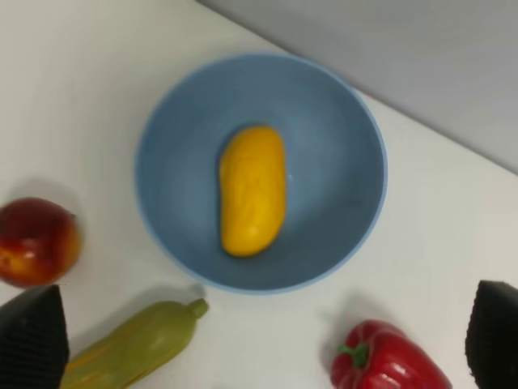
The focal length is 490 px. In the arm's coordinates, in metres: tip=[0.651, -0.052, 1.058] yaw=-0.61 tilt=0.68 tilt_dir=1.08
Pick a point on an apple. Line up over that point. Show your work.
Apple: at (40, 237)
Going straight down, the gripper lands at: (297, 335)
Error right in the picture ≈ -0.197 m
Error up in the picture ≈ 0.076 m
Picture right, in the arm's axes = (cos(yaw), sin(yaw)) = (cos(-0.61), sin(-0.61)) = (0.820, -0.573)
Picture up, in the arm's axes = (-sin(yaw), cos(yaw)) = (0.573, 0.820)
Move = error right × picture right + error up × picture up = -0.197 × (0.820, -0.573) + 0.076 × (0.573, 0.820) = (-0.118, 0.175) m
New position = tip + move = (0.651, -0.052) + (-0.118, 0.175) = (0.533, 0.123) m
Distance to move = √((-0.118)² + 0.175²) = 0.211 m
Lined up already (within 0.02 m)? 0.211 ≥ 0.02, so no
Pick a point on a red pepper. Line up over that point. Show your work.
Red pepper: at (378, 358)
Going straight down, the gripper lands at: (297, 335)
Error right in the picture ≈ 0.058 m
Error up in the picture ≈ -0.015 m
Picture right, in the arm's axes = (cos(yaw), sin(yaw)) = (cos(-0.61), sin(-0.61)) = (0.820, -0.573)
Picture up, in the arm's axes = (-sin(yaw), cos(yaw)) = (0.573, 0.820)
Move = error right × picture right + error up × picture up = 0.058 × (0.820, -0.573) + (-0.015) × (0.573, 0.820) = (0.039, -0.046) m
New position = tip + move = (0.651, -0.052) + (0.039, -0.046) = (0.690, -0.098) m
Distance to move = √(0.039² + (-0.046)²) = 0.060 m
Lined up already (within 0.02 m)? 0.060 ≥ 0.02, so no
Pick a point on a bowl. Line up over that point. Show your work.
Bowl: at (288, 93)
Going straight down, the gripper lands at: (297, 335)
Error right in the picture ≈ -0.002 m
Error up in the picture ≈ 0.201 m
Picture right, in the arm's axes = (cos(yaw), sin(yaw)) = (cos(-0.61), sin(-0.61)) = (0.820, -0.573)
Picture up, in the arm's axes = (-sin(yaw), cos(yaw)) = (0.573, 0.820)
Move = error right × picture right + error up × picture up = -0.002 × (0.820, -0.573) + 0.201 × (0.573, 0.820) = (0.114, 0.166) m
New position = tip + move = (0.651, -0.052) + (0.114, 0.166) = (0.765, 0.114) m
Distance to move = √(0.114² + 0.166²) = 0.201 m
Lined up already (within 0.02 m)? 0.201 ≥ 0.02, so no
